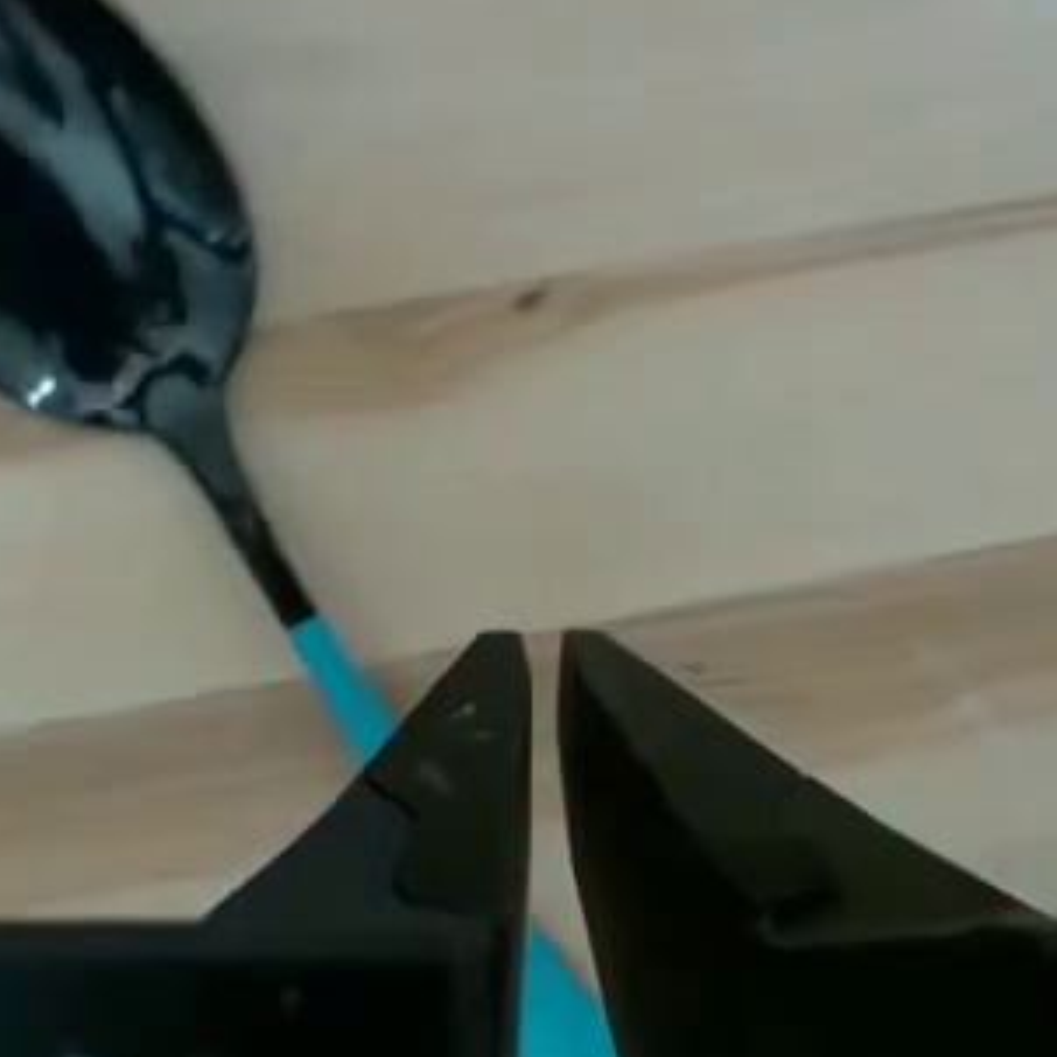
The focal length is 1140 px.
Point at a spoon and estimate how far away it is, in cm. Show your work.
Position in the image: (57, 250)
Edge pixels: (19, 402), (237, 184)
Size in the image = √((237 − 19)² + (402 − 184)²) = 308 px
Real size ≈ 4.0 cm
Depth = focal length × real size / size in the image = 1140 × 4.0 / 308 = 14.8 cm
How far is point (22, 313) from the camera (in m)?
0.144
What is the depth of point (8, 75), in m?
0.133
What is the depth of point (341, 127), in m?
0.150
